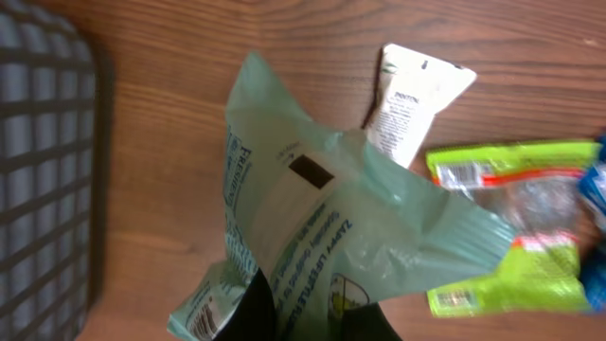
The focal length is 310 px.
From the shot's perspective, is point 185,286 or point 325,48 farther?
point 185,286

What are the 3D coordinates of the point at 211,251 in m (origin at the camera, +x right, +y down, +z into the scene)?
(-0.106, 0.091, 0.349)

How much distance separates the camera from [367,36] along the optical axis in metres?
0.284

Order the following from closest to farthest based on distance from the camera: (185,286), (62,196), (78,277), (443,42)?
(62,196), (443,42), (78,277), (185,286)

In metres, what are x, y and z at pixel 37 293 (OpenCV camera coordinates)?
(-0.219, 0.100, 0.250)

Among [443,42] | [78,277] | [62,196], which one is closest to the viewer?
[62,196]

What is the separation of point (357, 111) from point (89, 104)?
0.244m

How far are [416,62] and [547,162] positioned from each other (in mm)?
143

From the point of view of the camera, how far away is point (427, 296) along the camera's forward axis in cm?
33.8

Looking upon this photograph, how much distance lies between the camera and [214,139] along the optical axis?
318 millimetres

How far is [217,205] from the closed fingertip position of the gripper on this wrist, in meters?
0.257

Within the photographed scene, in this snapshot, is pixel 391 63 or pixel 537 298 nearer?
pixel 391 63

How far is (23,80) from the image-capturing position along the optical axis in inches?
7.87

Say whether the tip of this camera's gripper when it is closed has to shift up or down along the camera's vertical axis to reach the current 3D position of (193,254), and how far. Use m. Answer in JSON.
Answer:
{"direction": "down", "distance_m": 0.061}

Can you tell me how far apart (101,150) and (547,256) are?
1.522ft

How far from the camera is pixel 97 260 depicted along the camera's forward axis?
0.365m

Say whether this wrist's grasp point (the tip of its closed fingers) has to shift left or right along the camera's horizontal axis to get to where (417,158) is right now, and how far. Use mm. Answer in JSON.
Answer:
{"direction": "right", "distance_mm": 112}

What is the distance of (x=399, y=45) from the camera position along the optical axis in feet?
0.876

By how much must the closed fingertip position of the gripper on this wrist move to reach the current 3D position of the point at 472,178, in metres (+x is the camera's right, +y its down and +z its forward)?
(0.149, -0.028, 0.173)

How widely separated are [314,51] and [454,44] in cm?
12.8

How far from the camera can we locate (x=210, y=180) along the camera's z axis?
1.079 ft

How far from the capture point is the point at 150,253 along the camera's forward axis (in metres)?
0.356

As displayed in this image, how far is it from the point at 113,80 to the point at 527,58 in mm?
401

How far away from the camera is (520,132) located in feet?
0.957

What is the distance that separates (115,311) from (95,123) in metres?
0.242

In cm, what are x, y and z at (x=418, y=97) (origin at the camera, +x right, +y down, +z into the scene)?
(9.4, -6.2, 25.5)
